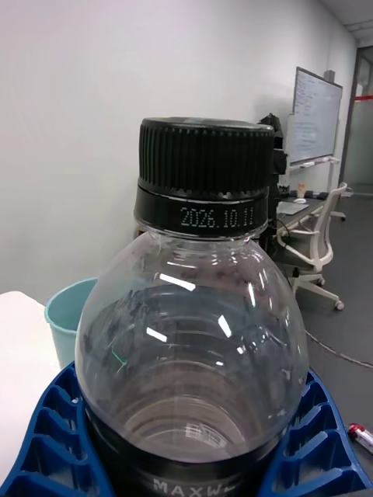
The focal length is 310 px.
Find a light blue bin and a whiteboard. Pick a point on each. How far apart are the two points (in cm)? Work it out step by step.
Light blue bin: pixel (64, 313), depth ≈ 46.0 cm
Whiteboard: pixel (314, 126), depth ≈ 351.8 cm
Offset across the image ≈ 229.6 cm
Depth offset = 351.8 - 46.0 = 305.8 cm
Total distance = sqrt(offset across the image^2 + depth offset^2) = sqrt(229.6^2 + 305.8^2) = 382.4 cm
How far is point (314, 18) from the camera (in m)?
3.585
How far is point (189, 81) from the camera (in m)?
2.119
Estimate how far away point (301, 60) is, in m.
3.535
